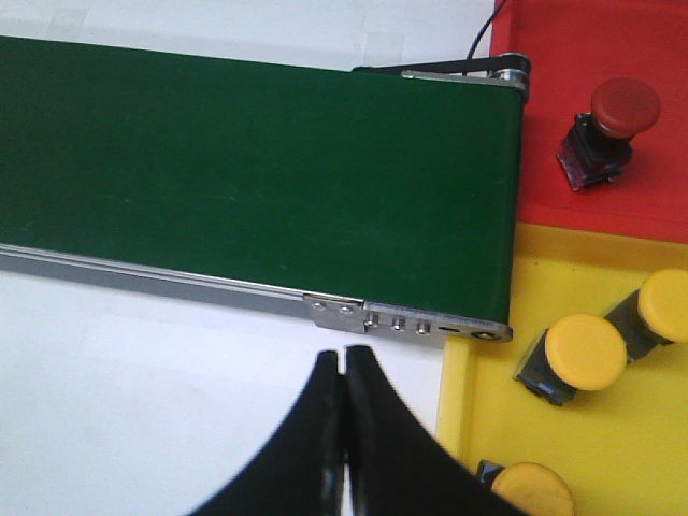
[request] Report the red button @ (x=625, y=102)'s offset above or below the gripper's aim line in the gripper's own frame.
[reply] up: 4.0 cm
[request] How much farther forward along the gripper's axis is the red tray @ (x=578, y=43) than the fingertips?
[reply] ~35.7 cm
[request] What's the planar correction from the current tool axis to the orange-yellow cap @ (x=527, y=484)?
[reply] right: 8.2 cm; down: 11.7 cm
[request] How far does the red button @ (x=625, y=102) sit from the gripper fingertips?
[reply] ~28.1 cm
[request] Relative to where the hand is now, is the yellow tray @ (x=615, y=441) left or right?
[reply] right
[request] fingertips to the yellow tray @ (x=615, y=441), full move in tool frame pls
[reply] right: 15.8 cm; down: 14.7 cm; forward: 15.8 cm
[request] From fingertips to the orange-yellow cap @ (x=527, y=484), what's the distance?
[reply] ~17.0 cm
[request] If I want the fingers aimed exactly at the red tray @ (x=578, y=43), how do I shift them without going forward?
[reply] right: 18.4 cm; up: 7.2 cm
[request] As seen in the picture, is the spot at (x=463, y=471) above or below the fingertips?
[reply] below
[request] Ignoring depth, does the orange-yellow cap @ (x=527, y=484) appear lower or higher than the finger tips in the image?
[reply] lower
